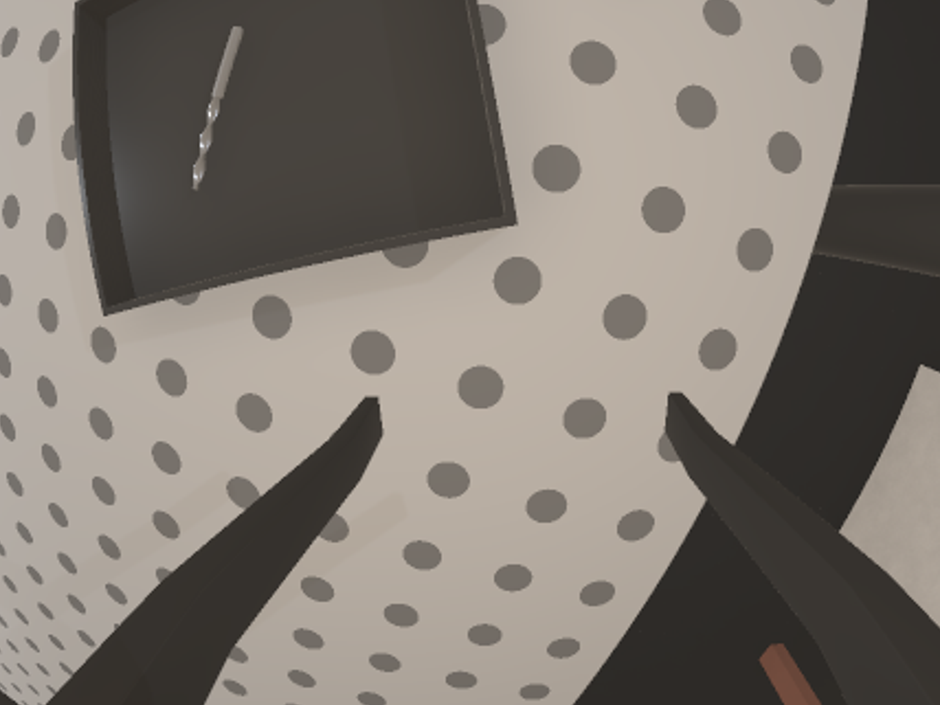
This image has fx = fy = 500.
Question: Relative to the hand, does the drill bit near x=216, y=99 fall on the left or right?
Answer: left

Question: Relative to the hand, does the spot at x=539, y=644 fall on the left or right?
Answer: right

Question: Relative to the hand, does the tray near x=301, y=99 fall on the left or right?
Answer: left

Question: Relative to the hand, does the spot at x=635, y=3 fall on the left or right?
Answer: right

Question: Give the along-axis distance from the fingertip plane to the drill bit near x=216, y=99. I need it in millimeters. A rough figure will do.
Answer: Looks like 58 mm.

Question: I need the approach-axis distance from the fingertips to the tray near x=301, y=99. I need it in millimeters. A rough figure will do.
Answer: 65 mm along the approach axis.

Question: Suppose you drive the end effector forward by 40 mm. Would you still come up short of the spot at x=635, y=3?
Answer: yes

